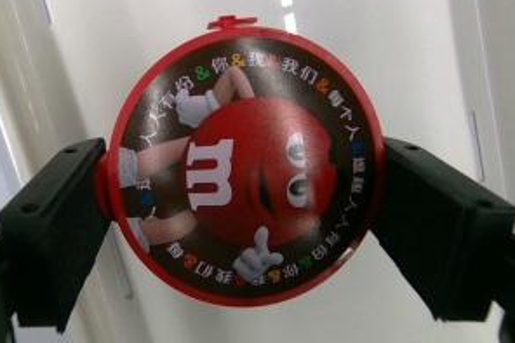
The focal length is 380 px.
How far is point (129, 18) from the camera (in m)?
0.150
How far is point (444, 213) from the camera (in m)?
0.070
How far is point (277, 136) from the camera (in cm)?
7.4
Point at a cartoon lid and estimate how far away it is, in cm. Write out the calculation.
Pixel: (244, 169)
Opposite edges: (147, 265), (345, 67)
Span in pixels = sqrt((345 - 147)**2 + (265 - 67)**2) = 280 px
Physical span ~ 5.6 cm
Distance from the camera = focal length * physical span / span in pixels = 380 * 5.6 / 280 = 7.6 cm
